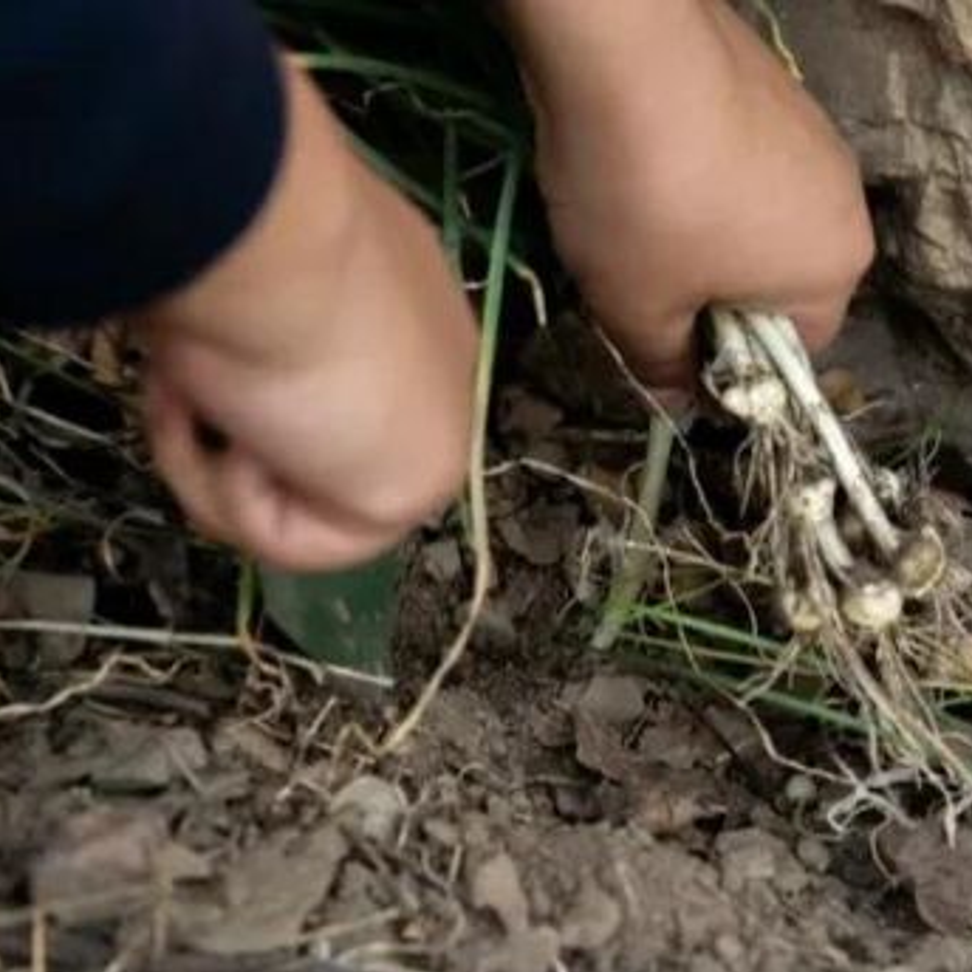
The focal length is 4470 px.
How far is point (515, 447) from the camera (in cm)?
103.0
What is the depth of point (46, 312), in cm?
79.2
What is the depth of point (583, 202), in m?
0.936
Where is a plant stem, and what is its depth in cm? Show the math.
Pixel: (473, 453)
Edges: (405, 741), (518, 159)
Size in pixels = √((518 - 405)² + (741 - 159)²) = 593 px
True size ≈ 12.5 cm
Depth = focal length · true size / size in pixels = 4470 · 12.5 / 593 = 94.2 cm
